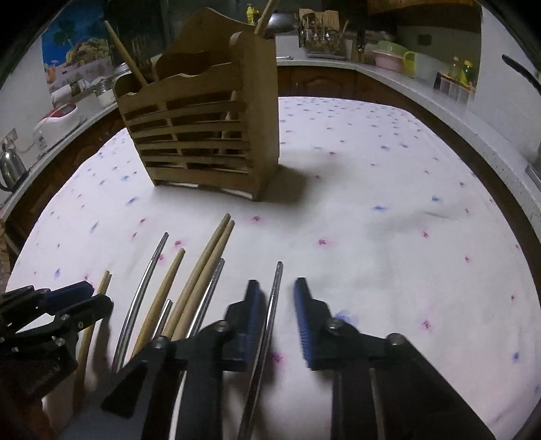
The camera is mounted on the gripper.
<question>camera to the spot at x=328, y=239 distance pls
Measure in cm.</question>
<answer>14.8 centimeters</answer>
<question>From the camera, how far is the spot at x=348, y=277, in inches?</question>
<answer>5.0 inches</answer>
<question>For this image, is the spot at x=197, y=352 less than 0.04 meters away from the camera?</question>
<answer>Nope</answer>
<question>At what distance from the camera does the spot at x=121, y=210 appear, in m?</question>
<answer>0.190 meters</answer>
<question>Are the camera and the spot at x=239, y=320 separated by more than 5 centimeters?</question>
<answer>Yep</answer>
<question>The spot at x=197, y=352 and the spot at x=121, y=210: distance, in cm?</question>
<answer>20.6 centimeters</answer>
